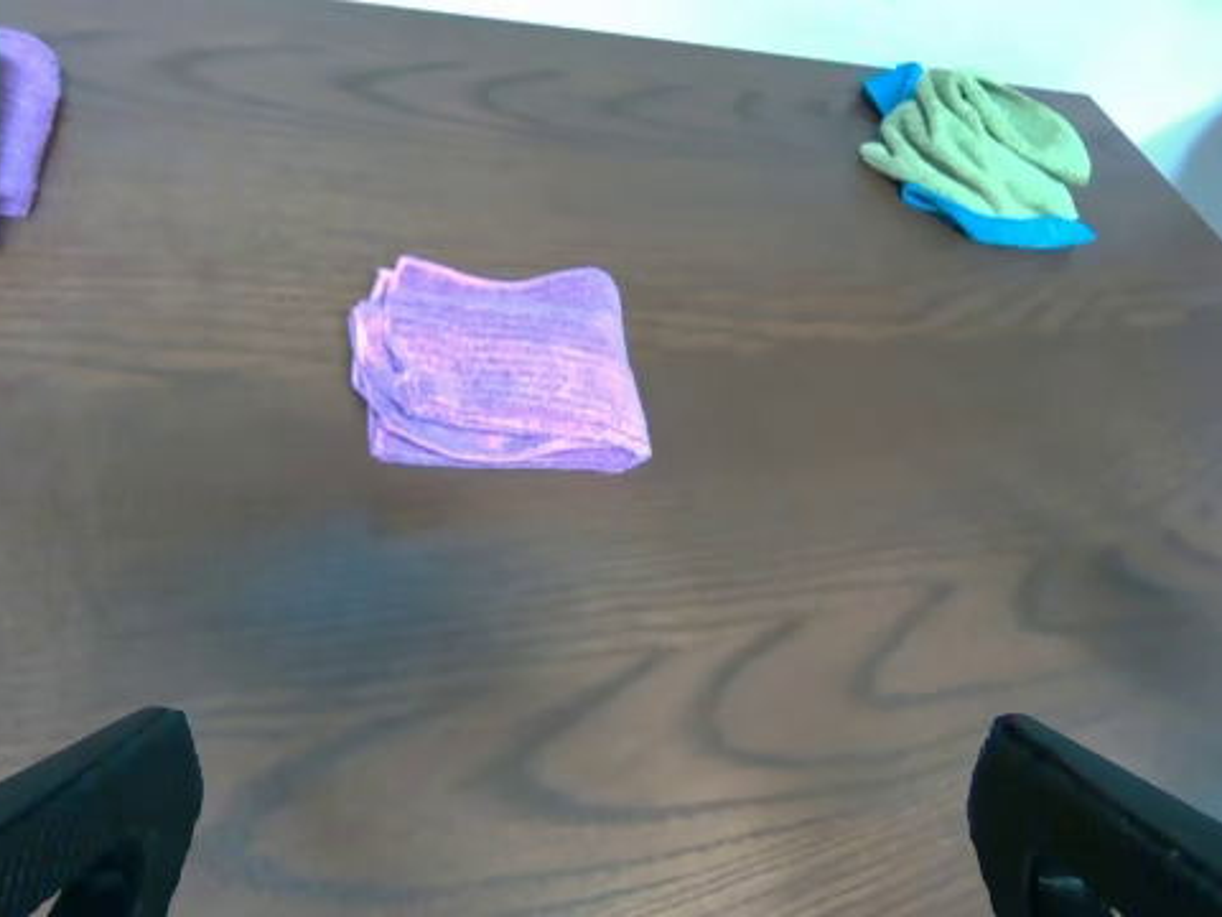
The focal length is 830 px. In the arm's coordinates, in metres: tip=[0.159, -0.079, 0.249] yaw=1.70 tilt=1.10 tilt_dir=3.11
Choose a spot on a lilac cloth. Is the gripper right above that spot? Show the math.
Lilac cloth: pixel (487, 373)
Going straight down, the gripper lands: below the image
Gap right in the image ≈ 0.021 m
Gap up in the image ≈ 0.242 m
Image right, in the arm's axes = (cos(yaw), sin(yaw)) = (cos(1.70), sin(1.70)) = (-0.129, 0.992)
Image up, in the arm's axes = (-sin(yaw), cos(yaw)) = (-0.992, -0.129)
Move = gap right × image right + gap up × image up = 0.021 × (-0.129, 0.992) + 0.242 × (-0.992, -0.129) = (-0.243, -0.010) m
New position = tip + move = (0.159, -0.079) + (-0.243, -0.010) = (-0.084, -0.089) m
Distance to move = √((-0.243)² + (-0.010)²) = 0.243 m
Lined up (within 0.02 m)? 0.243 ≥ 0.02, so no
